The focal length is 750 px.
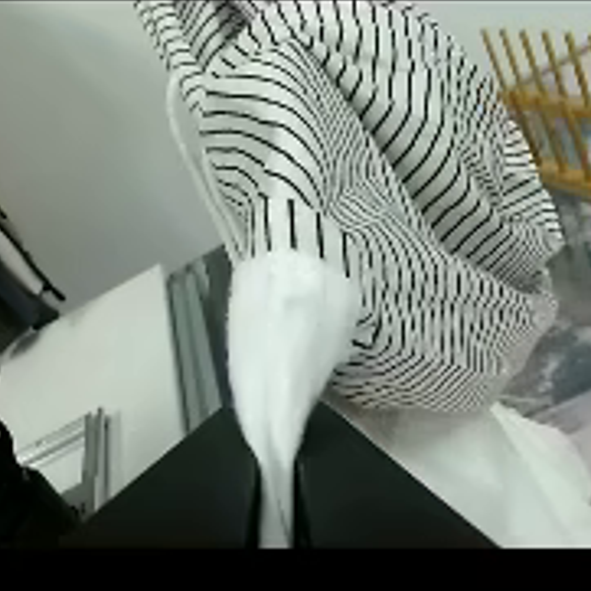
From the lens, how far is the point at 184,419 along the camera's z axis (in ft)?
2.488

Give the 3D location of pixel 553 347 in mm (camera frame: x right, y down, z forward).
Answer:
(203, 41, 595)

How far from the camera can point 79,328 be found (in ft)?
3.629

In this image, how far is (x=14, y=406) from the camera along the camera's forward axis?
0.983 meters

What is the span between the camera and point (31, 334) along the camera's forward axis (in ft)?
3.890

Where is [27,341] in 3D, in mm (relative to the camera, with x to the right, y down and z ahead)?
(-421, 72, 1163)

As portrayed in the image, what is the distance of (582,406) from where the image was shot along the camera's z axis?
1.738ft

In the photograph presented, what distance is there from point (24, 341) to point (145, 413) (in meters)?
0.452

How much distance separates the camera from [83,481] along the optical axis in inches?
27.99

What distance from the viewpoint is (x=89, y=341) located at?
1049 millimetres

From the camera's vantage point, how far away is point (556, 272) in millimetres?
677

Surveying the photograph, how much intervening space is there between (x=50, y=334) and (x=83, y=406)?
0.294 m

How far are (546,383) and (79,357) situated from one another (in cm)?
66.2

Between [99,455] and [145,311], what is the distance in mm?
320

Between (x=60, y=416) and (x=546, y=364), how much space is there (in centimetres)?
58.0

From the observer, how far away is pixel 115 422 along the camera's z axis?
822 millimetres

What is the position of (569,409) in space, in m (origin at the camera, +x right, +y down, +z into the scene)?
(0.193, 0.081, 0.533)
